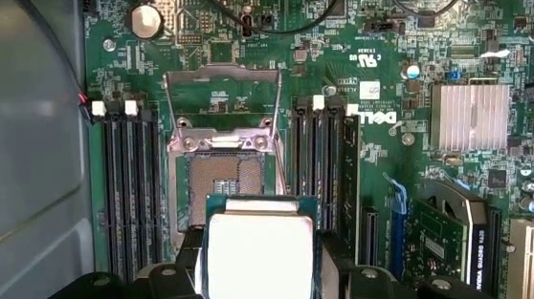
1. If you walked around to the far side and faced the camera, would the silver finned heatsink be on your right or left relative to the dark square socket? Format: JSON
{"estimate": "left"}
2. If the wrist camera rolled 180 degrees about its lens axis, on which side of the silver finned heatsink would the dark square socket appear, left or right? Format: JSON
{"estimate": "right"}
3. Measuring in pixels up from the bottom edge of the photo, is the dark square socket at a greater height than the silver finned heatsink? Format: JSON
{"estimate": "no"}
